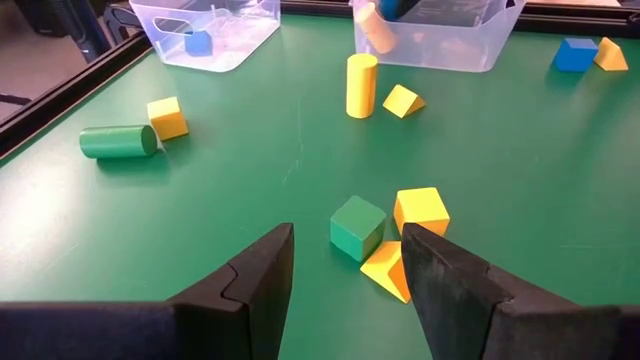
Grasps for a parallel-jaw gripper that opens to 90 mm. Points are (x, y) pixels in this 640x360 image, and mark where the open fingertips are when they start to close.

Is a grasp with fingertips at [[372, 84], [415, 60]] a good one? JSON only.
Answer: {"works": false, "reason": "finger_hits_object"}

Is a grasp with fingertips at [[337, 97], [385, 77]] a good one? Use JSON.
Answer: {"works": true}

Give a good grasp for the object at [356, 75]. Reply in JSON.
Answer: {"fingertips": [[337, 86], [385, 87]]}

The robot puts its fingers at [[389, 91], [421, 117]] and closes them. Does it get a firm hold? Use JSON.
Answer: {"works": true}

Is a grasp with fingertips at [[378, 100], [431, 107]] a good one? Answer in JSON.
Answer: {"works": false, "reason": "blocked"}

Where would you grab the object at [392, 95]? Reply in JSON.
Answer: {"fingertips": [[387, 89], [424, 120]]}

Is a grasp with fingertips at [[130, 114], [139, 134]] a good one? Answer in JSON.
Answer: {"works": false, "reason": "misses"}

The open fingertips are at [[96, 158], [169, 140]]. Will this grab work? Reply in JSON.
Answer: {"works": false, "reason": "finger_hits_object"}

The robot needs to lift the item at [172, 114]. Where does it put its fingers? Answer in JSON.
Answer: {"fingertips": [[144, 114], [206, 130]]}

